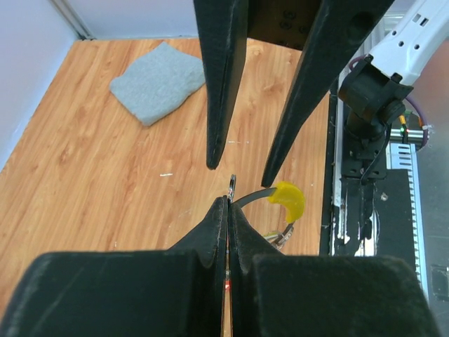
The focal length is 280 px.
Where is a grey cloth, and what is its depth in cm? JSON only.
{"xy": [163, 77], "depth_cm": 62.1}
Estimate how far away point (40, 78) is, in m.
0.708
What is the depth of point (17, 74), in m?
0.652
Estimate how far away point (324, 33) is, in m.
0.094
